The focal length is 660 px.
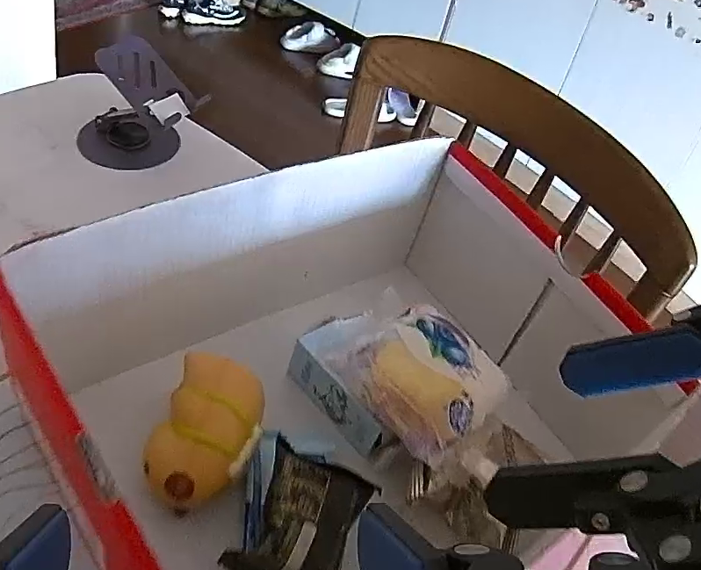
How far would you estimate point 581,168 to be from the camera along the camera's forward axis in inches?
27.42

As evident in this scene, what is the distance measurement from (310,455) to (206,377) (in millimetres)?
66

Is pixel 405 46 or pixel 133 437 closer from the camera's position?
pixel 133 437

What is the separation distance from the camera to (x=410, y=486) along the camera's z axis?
336 millimetres

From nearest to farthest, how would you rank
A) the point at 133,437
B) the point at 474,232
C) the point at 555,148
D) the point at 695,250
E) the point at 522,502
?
the point at 522,502 → the point at 133,437 → the point at 474,232 → the point at 695,250 → the point at 555,148

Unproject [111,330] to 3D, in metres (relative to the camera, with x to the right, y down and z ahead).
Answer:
(-0.121, 0.022, 0.318)

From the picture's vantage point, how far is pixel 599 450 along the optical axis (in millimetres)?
371

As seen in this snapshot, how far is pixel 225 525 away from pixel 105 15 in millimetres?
2546

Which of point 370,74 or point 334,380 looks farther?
point 370,74

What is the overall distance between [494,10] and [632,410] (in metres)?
1.788

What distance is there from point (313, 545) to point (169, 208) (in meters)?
0.164

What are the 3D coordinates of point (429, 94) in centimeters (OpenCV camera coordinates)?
(10.0, -22.5, 75.6)

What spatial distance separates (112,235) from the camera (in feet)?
0.918

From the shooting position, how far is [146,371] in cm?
35.3

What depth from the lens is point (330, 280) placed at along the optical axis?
0.423 meters

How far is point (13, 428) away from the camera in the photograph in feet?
1.006

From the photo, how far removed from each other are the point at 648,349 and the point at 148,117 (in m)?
0.377

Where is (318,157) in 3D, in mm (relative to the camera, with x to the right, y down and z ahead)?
(-88, -380, 1943)

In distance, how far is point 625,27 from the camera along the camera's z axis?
162.2cm

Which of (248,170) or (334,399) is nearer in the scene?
(334,399)

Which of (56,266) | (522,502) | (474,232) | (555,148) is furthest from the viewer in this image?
(555,148)

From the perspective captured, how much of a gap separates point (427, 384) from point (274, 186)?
12.4 cm

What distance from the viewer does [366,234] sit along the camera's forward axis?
0.415m
